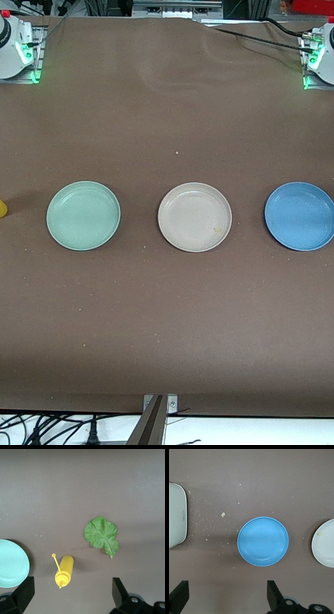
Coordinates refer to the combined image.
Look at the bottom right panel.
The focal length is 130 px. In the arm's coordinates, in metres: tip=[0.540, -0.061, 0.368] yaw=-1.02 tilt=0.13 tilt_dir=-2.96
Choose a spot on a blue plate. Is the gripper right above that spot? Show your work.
Blue plate: at (263, 540)
Going straight down, the gripper lands at: (238, 528)
Gap right in the picture ≈ 0.097 m
Gap up in the picture ≈ -0.050 m
Picture right, in the arm's axes = (cos(yaw), sin(yaw)) = (cos(-1.02), sin(-1.02)) = (0.523, -0.852)
Picture up, in the arm's axes = (-sin(yaw), cos(yaw)) = (0.852, 0.523)
Move = gap right × picture right + gap up × picture up = 0.097 × (0.523, -0.852) + (-0.050) × (0.852, 0.523) = (0.008, -0.109) m
Goal = tip + move = (0.540, -0.061) + (0.008, -0.109) = (0.548, -0.170) m
Length of the move = √(0.008² + (-0.109)²) = 0.109 m
Lined up (within 0.02 m)? 0.109 ≥ 0.02, so no
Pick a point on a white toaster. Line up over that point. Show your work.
White toaster: at (170, 517)
Going straight down, the gripper lands at: (238, 528)
Gap right in the picture ≈ -0.199 m
Gap up in the picture ≈ 0.060 m
Picture right, in the arm's axes = (cos(yaw), sin(yaw)) = (cos(-1.02), sin(-1.02)) = (0.523, -0.852)
Picture up, in the arm's axes = (-sin(yaw), cos(yaw)) = (0.852, 0.523)
Move = gap right × picture right + gap up × picture up = -0.199 × (0.523, -0.852) + 0.060 × (0.852, 0.523) = (-0.053, 0.201) m
Goal = tip + move = (0.540, -0.061) + (-0.053, 0.201) = (0.487, 0.140) m
Length of the move = √((-0.053)² + 0.201²) = 0.208 m
Lined up before the move (within 0.02 m)? 0.208 ≥ 0.02, so no
